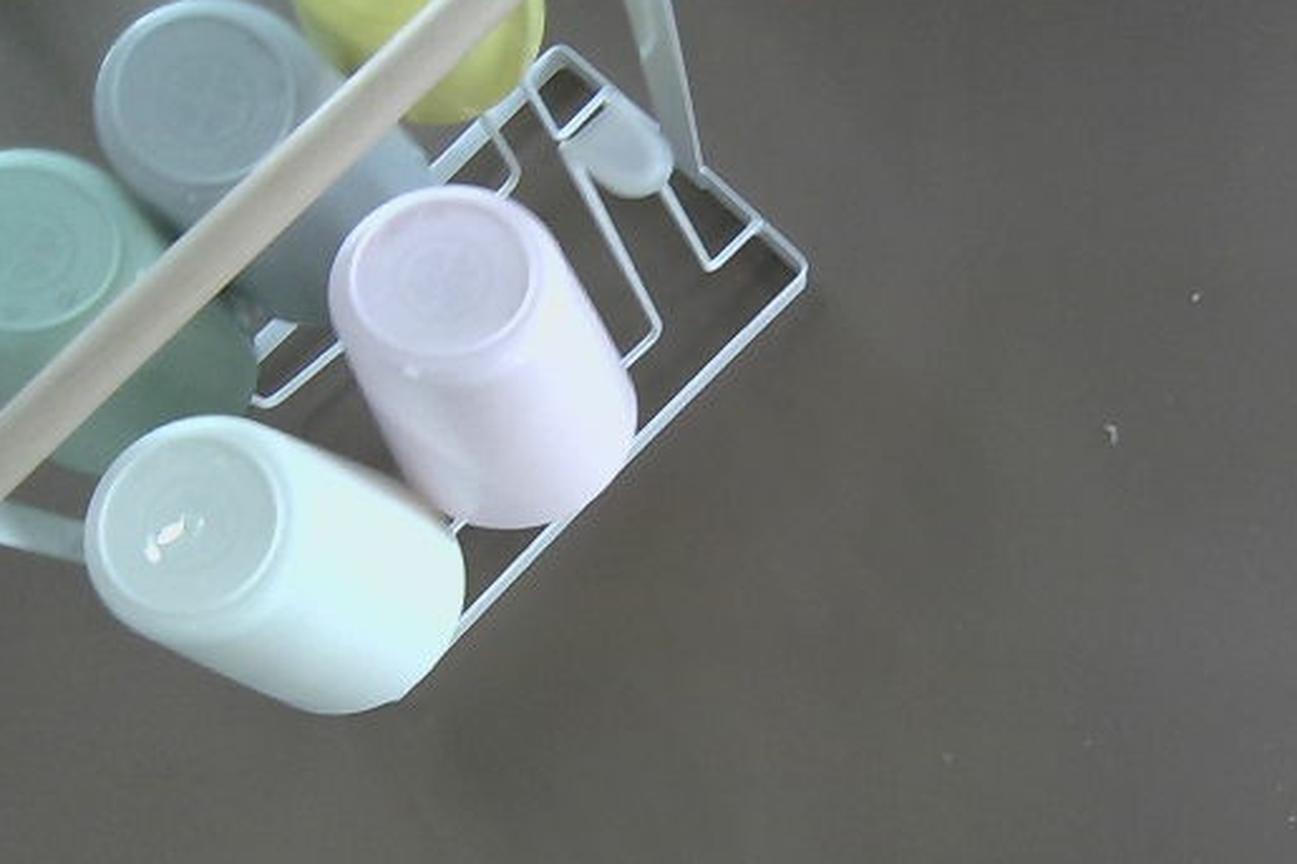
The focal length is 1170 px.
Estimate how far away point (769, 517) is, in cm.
43.7
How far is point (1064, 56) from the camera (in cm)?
45.5
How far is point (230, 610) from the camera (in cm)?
27.4
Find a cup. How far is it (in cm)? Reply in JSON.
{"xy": [253, 550], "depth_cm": 27.5}
